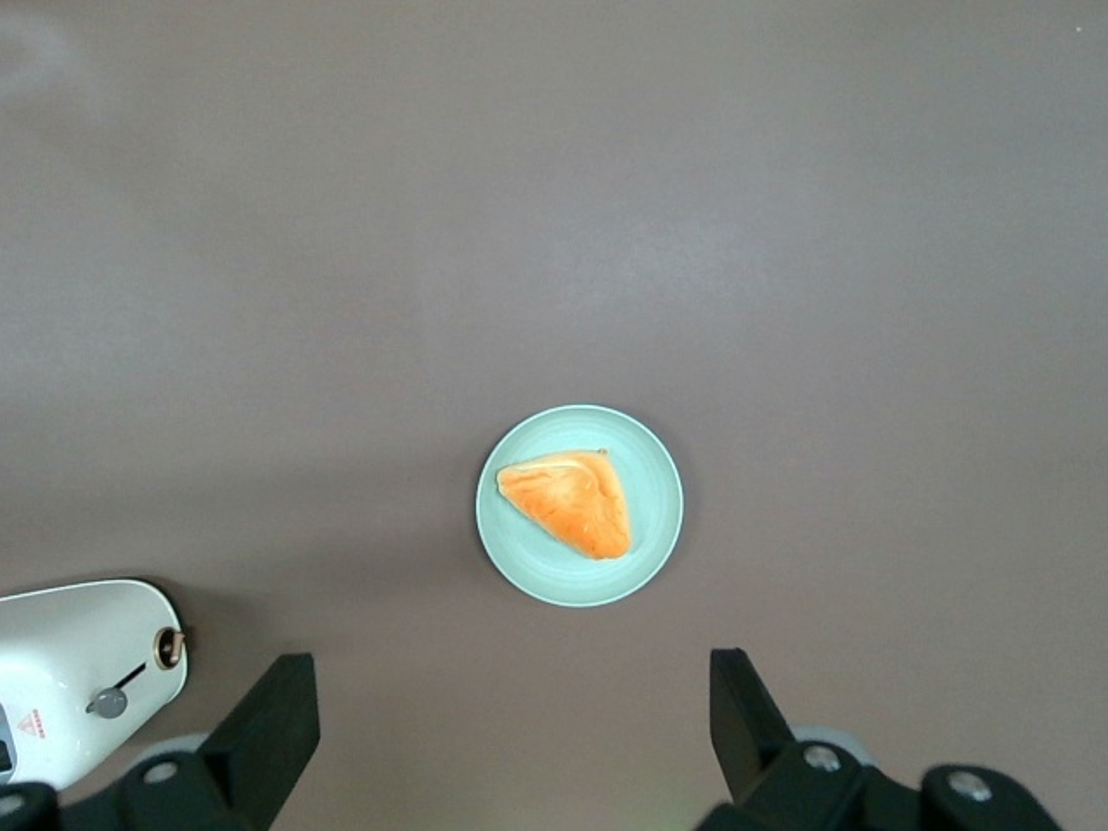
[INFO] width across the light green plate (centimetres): 20.0
